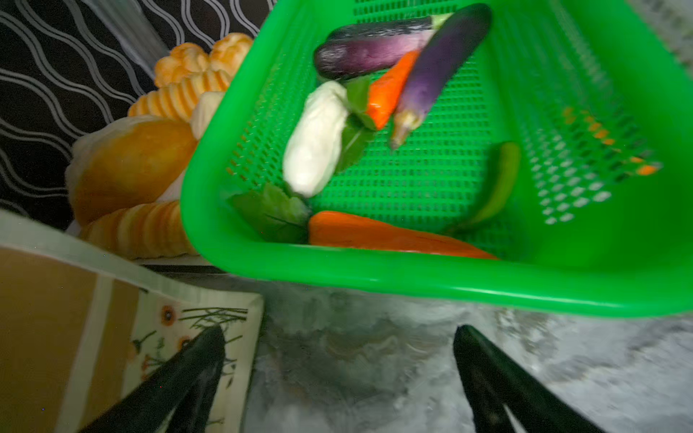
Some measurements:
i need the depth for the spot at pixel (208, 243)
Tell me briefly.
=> Maybe 12.5 centimetres.
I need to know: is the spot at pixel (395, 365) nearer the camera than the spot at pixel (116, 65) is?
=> Yes
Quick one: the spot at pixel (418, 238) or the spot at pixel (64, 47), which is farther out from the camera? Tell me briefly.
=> The spot at pixel (64, 47), I'd say.
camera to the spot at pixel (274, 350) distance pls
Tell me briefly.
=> Its depth is about 18.2 centimetres.
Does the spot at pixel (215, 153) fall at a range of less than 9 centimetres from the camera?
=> No
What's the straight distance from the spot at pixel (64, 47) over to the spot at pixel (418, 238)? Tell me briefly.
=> That's roughly 45.9 centimetres.
